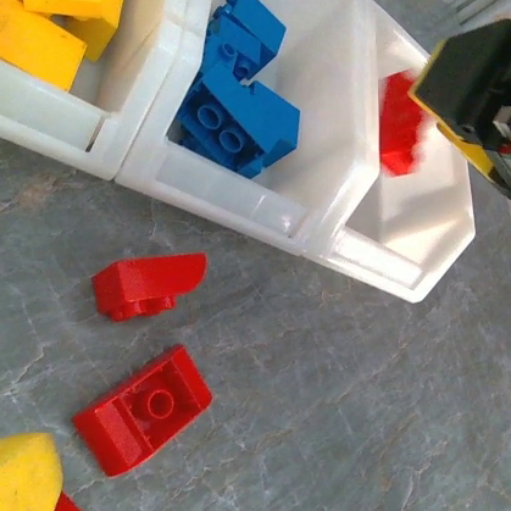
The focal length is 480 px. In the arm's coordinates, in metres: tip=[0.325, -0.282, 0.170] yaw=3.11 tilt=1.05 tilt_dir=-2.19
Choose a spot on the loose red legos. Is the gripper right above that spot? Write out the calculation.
Loose red legos: at (144, 405)
Spot straight below the gripper: (40, 456)
Error right in the image ≈ 0.034 m
Error up in the image ≈ 0.022 m
Image right, in the arm's axes = (cos(yaw), sin(yaw)) = (cos(3.11), sin(3.11)) = (-1.000, 0.032)
Image up, in the arm's axes = (-sin(yaw), cos(yaw)) = (-0.032, -1.000)
Move = error right × image right + error up × image up = 0.034 × (-1.000, 0.032) + 0.022 × (-0.032, -1.000) = (-0.035, -0.021) m
Goal = tip + move = (0.325, -0.282) + (-0.035, -0.021) = (0.290, -0.303) m
Length of the move = √((-0.035)² + (-0.021)²) = 0.041 m
Lined up (within 0.02 m)? 0.041 ≥ 0.02, so no
